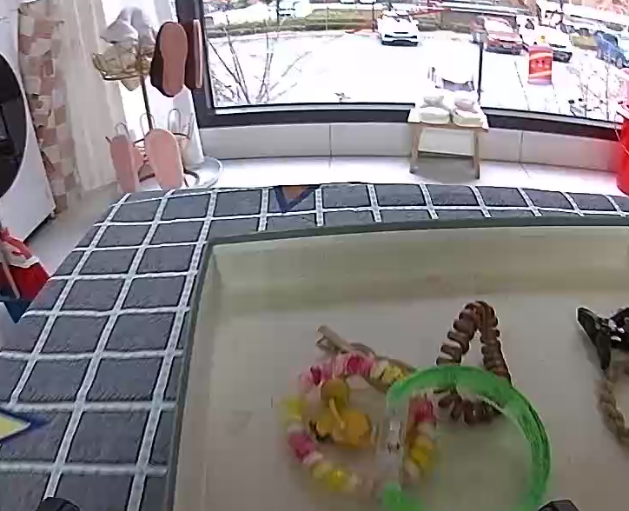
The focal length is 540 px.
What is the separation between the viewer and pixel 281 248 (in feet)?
1.04

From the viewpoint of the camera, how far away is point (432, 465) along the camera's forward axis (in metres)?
0.20

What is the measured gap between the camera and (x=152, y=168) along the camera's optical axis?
174.3 centimetres

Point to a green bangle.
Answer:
(476, 450)

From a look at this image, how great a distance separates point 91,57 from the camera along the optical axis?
5.426ft

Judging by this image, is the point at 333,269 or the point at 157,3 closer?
the point at 333,269

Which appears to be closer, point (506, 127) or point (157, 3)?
point (157, 3)

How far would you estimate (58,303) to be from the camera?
32.2 cm

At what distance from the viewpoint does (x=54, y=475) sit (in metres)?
0.21

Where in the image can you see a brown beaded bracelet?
[476,363]

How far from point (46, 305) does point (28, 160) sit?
1.51 meters

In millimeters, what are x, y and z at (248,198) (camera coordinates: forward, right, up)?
(435, -53, 47)

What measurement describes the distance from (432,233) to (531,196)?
0.514 ft

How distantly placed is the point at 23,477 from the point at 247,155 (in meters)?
1.94

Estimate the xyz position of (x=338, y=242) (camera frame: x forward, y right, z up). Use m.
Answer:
(0.317, 0.014, 0.008)

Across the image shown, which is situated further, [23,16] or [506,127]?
[506,127]

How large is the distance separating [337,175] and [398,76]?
47.3cm

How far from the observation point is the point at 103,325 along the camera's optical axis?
0.990 ft

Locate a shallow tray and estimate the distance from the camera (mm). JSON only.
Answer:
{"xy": [215, 450], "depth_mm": 217}

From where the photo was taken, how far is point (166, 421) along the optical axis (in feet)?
0.78
